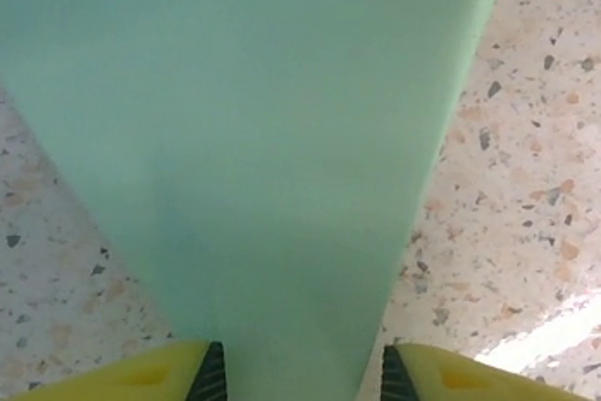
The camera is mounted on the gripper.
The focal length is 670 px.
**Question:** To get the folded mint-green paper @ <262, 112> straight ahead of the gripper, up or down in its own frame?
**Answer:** up

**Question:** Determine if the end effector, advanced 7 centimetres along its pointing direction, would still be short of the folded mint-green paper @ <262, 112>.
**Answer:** no

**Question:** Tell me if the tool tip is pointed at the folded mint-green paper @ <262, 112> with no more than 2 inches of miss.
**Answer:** yes

